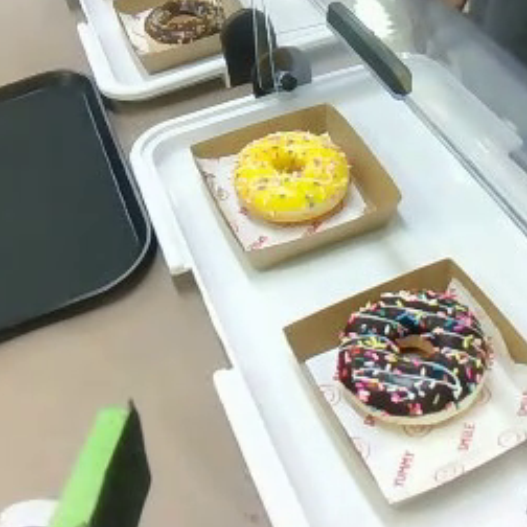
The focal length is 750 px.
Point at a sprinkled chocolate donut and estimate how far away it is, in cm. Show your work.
Pixel: (413, 358)
Endpoints: (339, 357), (488, 357)
Apparent size = 488 - 339 = 149 px
True size ≈ 9.1 cm
Distance = focal length · true size / apparent size = 750 · 9.1 / 149 = 45.8 cm
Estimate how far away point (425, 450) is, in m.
0.428
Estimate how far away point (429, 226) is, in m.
0.577
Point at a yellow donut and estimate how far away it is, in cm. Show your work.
Pixel: (293, 178)
Endpoints: (235, 177), (348, 177)
Apparent size = 348 - 235 = 113 px
True size ≈ 8.9 cm
Distance = focal length · true size / apparent size = 750 · 8.9 / 113 = 59.1 cm
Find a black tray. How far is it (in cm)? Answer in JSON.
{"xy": [5, 220], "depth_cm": 62.5}
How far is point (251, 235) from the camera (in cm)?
57.5
